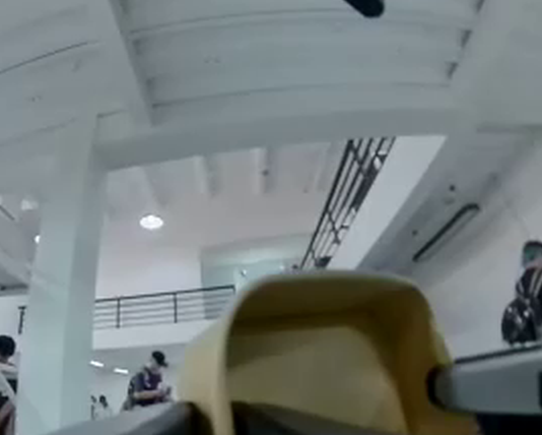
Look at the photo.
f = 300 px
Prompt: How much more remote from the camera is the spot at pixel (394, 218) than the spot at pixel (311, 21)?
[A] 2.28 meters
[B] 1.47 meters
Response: B

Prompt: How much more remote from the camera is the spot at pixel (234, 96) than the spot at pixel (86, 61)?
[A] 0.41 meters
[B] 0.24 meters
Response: A

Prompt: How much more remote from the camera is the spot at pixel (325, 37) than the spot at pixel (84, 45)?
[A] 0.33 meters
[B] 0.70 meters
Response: A

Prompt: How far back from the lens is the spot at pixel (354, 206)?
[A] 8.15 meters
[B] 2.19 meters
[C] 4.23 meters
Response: C

